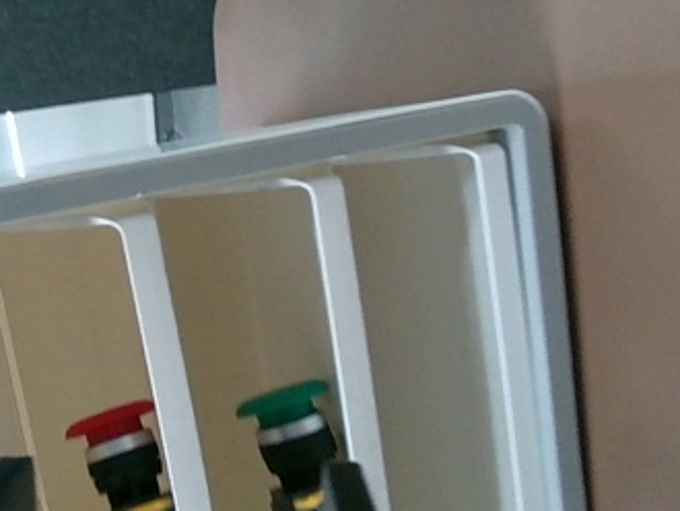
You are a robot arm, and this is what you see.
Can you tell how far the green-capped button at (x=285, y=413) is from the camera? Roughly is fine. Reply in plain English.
The green-capped button at (x=285, y=413) is at a depth of 322 millimetres.
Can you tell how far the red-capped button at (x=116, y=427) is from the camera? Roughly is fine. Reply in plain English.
The red-capped button at (x=116, y=427) is at a depth of 316 millimetres.
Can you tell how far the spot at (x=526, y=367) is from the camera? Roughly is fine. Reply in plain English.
The spot at (x=526, y=367) is at a depth of 323 millimetres.
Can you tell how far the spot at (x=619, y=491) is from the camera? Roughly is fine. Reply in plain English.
The spot at (x=619, y=491) is at a depth of 318 millimetres.
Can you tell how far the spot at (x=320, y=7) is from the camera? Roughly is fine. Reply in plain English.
The spot at (x=320, y=7) is at a depth of 474 millimetres.
